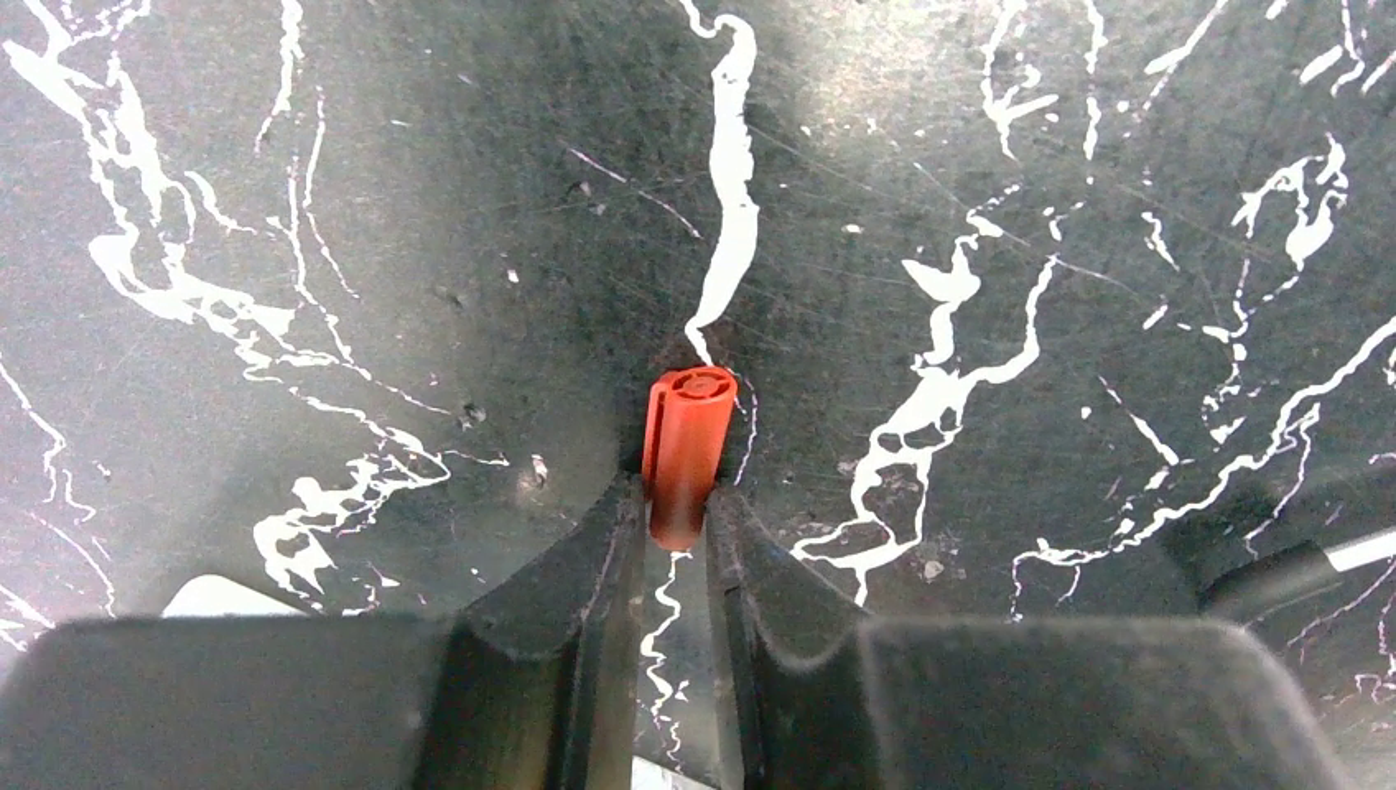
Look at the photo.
The physical width of the orange-red cap comes out to 0.6 inches.
As far as I can tell, the orange-red cap is 4.9 inches from the camera.
